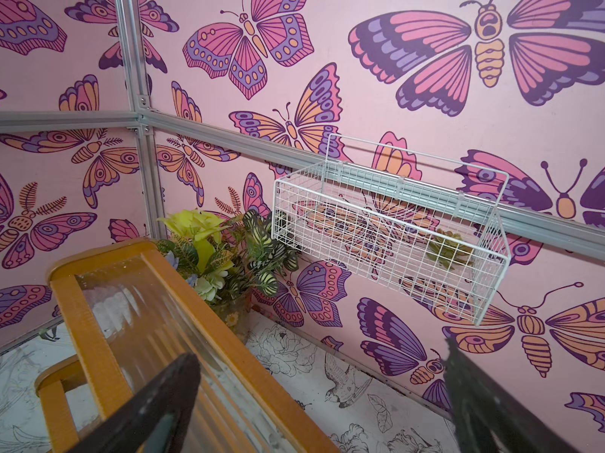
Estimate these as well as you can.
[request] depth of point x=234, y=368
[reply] Looking through the camera, point x=234, y=368 is about 23.3cm away.
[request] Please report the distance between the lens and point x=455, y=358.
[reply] The distance between the lens and point x=455, y=358 is 8.7cm.
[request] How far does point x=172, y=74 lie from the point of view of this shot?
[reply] Point x=172, y=74 sits 59.9cm from the camera.
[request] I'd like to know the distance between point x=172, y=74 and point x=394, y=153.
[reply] From point x=172, y=74 to point x=394, y=153 it is 52.8cm.
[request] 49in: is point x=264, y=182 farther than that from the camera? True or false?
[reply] False
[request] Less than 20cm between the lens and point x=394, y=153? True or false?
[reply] False
